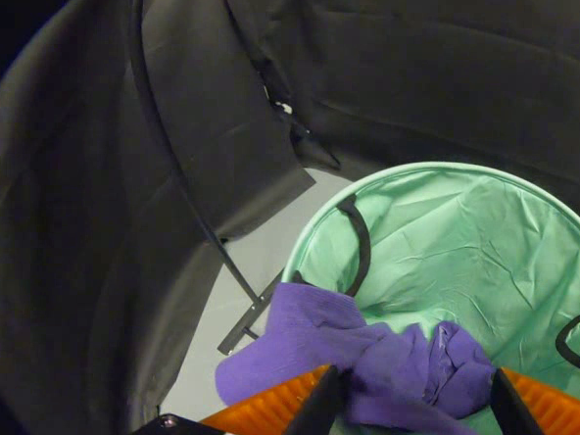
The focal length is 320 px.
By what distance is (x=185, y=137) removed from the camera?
0.69 meters

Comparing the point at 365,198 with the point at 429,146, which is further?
the point at 429,146

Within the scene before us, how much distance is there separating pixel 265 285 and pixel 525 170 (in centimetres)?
67.9

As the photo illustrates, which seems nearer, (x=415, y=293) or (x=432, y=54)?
(x=415, y=293)

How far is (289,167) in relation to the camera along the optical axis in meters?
0.90

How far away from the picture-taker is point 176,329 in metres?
0.68

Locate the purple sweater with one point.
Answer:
(383, 357)

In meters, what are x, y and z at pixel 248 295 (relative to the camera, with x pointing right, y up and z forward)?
(-0.096, -0.179, 0.648)

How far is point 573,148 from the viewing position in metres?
0.45

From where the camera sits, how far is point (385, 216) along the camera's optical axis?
1.078 feet

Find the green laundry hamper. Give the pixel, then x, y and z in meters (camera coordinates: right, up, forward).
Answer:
(482, 229), at (0.234, -0.015, 0.331)

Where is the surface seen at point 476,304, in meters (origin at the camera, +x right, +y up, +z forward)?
(0.273, -0.150, 0.391)

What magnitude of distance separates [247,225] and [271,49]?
20.39 inches

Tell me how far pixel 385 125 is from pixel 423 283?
19.50 inches

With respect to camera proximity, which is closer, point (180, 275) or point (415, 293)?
point (415, 293)

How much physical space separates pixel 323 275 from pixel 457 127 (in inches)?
22.09

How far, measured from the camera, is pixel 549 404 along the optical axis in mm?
67

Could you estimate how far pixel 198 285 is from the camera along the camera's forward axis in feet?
2.43

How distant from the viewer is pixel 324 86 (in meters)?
0.75
